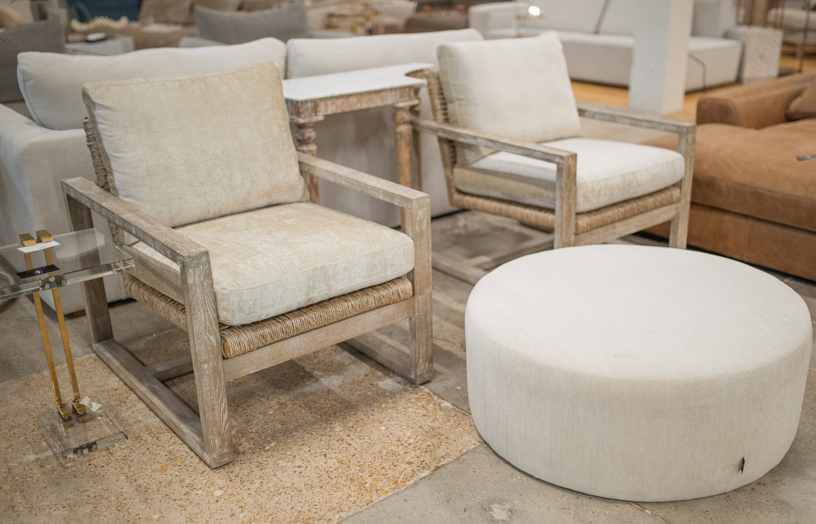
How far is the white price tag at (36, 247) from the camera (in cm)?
168.9
